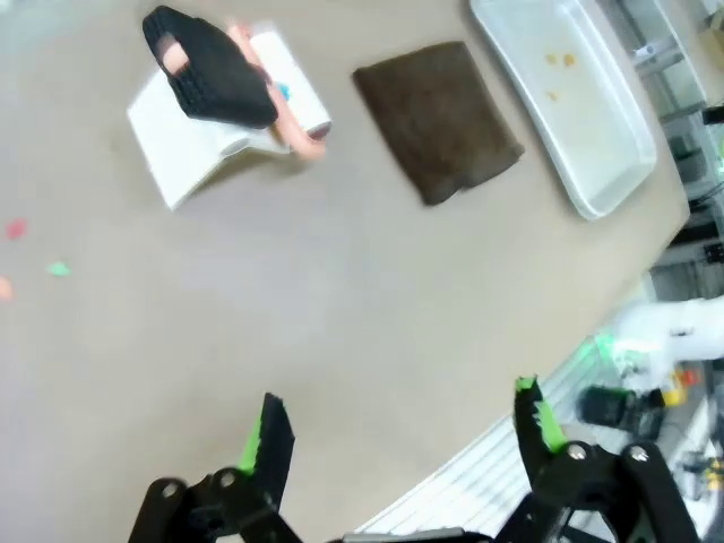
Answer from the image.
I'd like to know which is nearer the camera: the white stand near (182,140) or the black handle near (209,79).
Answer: The black handle
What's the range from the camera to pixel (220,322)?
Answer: 0.330 meters
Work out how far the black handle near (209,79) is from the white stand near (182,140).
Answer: 0.111 meters
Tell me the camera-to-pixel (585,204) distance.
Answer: 0.494 meters
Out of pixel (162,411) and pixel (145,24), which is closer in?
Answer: Pixel (145,24)
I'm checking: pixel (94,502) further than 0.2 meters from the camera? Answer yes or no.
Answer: Yes
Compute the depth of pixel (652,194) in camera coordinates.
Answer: 0.628 meters
